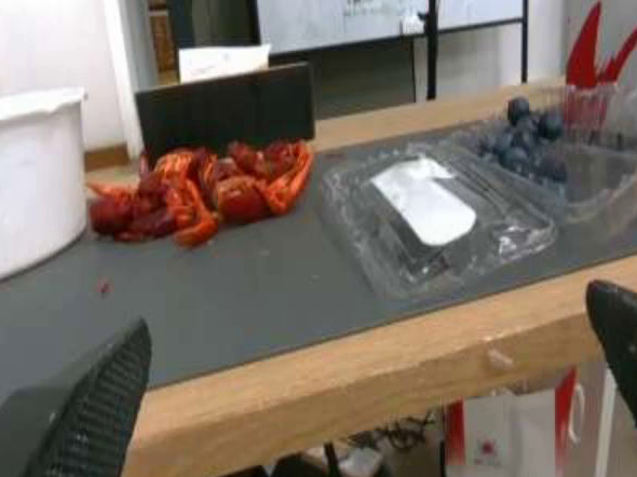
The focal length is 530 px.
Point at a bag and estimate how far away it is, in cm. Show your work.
Position in the image: (503, 437)
Opposite edges: (445, 461), (563, 458)
Span in pixels = √((563 − 445)² + (461 − 458)²) = 118 px
Real span ≈ 24.7 cm
Depth = focal length × real span ÷ span in pixels = 530 × 24.7 ÷ 118 = 110.9 cm
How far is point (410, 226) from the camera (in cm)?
31.0
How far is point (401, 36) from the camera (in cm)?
261.1
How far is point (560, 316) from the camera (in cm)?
24.7
